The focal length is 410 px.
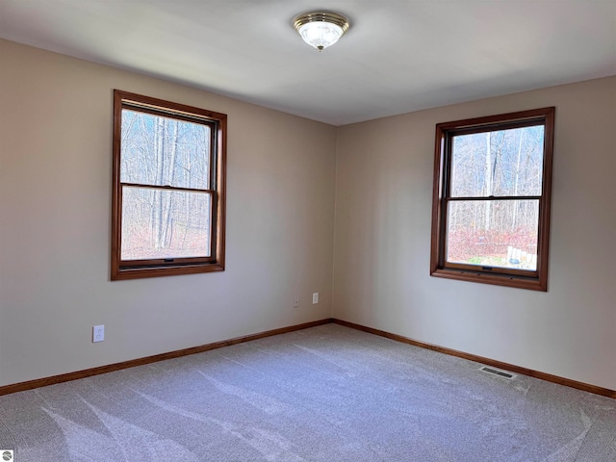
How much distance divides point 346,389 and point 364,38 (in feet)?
8.12

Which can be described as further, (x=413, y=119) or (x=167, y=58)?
(x=413, y=119)

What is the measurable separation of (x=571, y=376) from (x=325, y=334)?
230 cm

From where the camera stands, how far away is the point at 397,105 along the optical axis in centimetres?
411

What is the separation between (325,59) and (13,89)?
2157 mm

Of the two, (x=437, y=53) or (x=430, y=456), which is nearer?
(x=430, y=456)

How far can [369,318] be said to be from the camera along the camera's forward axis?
4.70 m

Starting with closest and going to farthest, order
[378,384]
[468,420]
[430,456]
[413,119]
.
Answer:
[430,456] → [468,420] → [378,384] → [413,119]

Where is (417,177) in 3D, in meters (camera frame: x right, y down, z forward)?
(1.14, -0.56, 4.25)

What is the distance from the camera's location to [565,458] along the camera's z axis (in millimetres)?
2254

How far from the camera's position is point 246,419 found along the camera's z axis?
2578mm

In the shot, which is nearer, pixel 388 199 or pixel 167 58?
pixel 167 58

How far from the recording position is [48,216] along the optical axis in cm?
296

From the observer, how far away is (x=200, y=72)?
3.32 m

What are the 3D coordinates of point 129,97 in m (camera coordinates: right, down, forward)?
(-1.45, -1.08, 3.32)

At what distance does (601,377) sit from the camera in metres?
3.13

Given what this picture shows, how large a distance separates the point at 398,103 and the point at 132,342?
10.8 feet

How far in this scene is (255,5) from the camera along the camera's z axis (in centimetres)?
221

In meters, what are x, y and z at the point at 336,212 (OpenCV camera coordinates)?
(0.35, -0.23, 5.08)

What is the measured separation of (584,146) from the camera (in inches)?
126

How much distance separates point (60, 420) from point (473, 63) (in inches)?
143

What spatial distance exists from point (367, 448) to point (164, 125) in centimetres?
298

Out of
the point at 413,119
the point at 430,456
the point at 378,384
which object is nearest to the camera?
the point at 430,456
